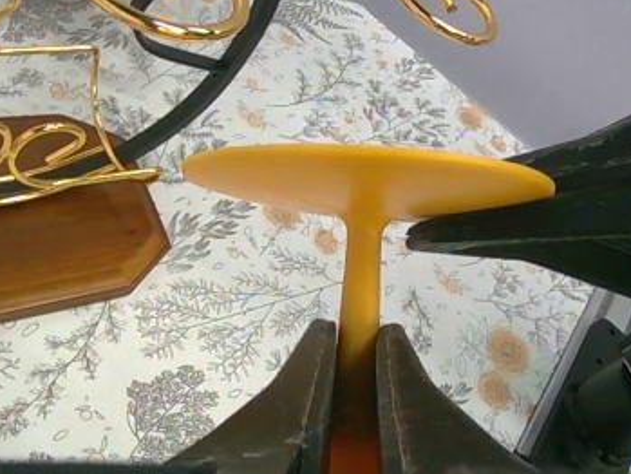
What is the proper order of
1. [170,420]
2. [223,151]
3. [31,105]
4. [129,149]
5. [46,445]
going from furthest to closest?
[31,105]
[129,149]
[170,420]
[46,445]
[223,151]

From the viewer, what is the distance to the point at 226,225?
495mm

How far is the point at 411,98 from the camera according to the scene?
66.7cm

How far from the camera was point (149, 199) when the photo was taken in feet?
1.537

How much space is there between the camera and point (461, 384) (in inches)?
19.53

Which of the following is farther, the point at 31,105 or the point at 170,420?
the point at 31,105

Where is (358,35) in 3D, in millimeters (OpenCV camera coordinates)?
(43, -197, 692)

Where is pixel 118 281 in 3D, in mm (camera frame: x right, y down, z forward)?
(-116, 26, 424)

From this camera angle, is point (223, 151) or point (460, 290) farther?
point (460, 290)

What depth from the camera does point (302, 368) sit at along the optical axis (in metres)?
0.115

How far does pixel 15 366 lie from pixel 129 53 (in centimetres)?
26.9

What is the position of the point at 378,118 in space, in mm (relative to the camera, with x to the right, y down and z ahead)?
(57, -106, 630)

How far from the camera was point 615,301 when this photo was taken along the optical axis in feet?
2.006

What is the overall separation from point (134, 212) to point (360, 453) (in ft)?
1.177

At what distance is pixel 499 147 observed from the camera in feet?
2.237

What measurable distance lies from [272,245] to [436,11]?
15.12 inches

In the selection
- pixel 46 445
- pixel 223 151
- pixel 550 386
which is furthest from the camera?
pixel 550 386

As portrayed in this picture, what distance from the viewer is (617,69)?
0.680 m

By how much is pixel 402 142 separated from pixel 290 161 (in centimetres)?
51.7

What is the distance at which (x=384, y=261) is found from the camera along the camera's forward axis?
1.750 ft

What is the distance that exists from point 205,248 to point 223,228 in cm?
2.2

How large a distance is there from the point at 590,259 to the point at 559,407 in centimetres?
38.1

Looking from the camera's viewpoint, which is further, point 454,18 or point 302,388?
point 454,18
